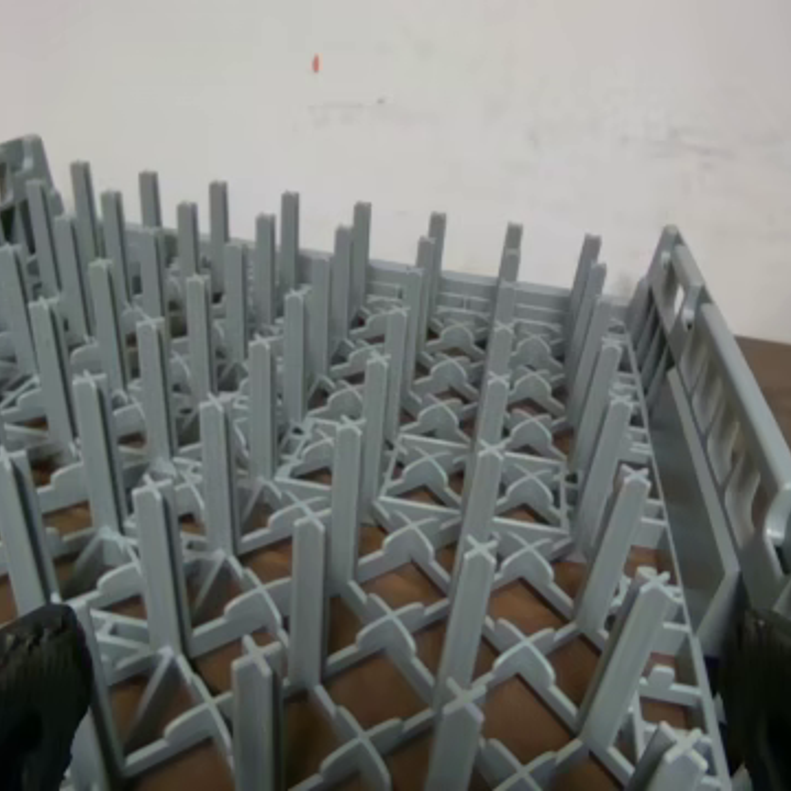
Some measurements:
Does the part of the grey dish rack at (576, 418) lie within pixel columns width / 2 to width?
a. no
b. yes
b. yes
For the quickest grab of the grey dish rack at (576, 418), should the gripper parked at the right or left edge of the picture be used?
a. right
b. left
a. right
